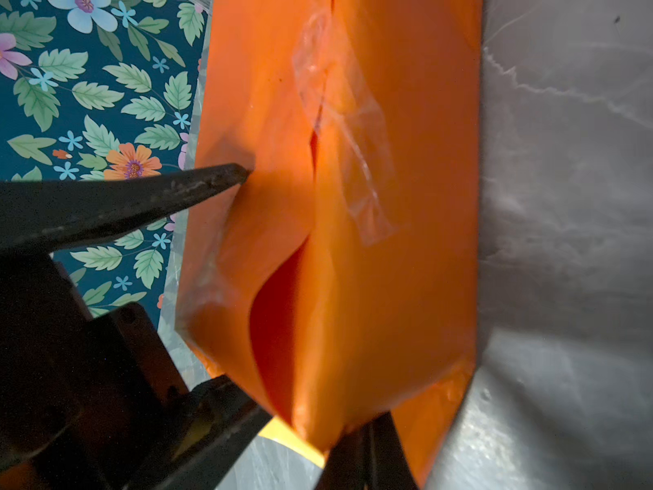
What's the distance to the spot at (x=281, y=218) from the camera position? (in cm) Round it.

around 8 centimetres

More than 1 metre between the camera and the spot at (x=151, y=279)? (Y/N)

N

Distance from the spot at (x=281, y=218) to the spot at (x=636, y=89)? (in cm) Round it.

around 11 centimetres

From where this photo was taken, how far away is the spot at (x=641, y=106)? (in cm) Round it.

around 7 centimetres

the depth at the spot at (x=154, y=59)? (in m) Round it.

around 0.62 metres

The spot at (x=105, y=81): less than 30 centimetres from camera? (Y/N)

N

